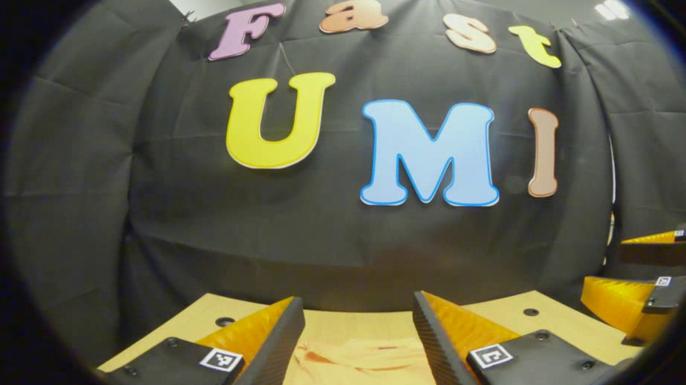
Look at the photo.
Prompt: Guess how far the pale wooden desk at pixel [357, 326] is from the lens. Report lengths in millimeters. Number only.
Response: 537

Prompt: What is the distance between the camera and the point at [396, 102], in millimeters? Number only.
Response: 624

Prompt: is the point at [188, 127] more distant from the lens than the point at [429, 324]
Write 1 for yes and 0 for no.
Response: 1

